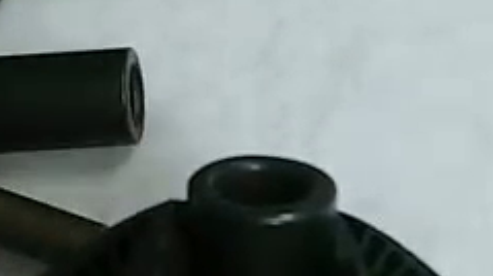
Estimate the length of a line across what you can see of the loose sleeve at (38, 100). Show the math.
Real span ≈ 1.7 cm
Edge pixels: (36, 55), (42, 150)
Apparent span = sqrt((42 - 36)^2 + (150 - 55)^2) = 95 px
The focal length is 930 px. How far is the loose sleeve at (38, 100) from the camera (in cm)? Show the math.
Distance from the camera = focal length * real span / apparent span = 930 * 1.7 / 95 = 16.6 cm
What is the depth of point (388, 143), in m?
0.176
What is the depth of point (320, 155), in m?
0.176
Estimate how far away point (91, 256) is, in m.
0.117
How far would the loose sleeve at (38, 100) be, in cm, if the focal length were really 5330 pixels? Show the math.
Distance from the camera = focal length * real span / apparent span = 5330 * 1.7 / 95 = 95.4 cm
